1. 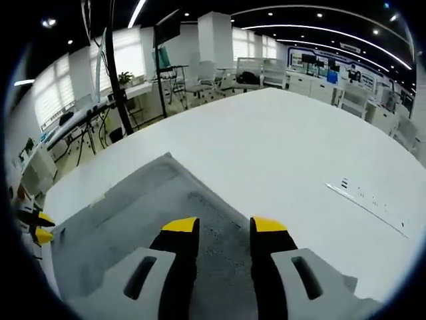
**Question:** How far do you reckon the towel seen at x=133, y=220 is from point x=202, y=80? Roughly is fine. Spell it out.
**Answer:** ten feet

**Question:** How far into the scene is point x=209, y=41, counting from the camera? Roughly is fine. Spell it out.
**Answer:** ten feet

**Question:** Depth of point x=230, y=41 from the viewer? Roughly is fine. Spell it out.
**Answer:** ten feet

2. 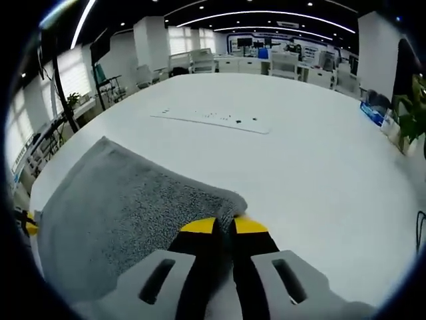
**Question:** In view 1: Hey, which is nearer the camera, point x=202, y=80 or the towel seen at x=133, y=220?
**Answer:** the towel seen at x=133, y=220

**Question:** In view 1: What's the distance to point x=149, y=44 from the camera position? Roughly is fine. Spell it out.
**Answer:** nine feet

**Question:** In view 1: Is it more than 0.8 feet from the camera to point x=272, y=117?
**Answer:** yes

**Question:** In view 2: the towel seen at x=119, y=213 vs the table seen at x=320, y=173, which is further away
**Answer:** the table

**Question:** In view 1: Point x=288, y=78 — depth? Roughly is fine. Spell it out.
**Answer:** seven feet

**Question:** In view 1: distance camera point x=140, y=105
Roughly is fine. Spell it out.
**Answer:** eight feet

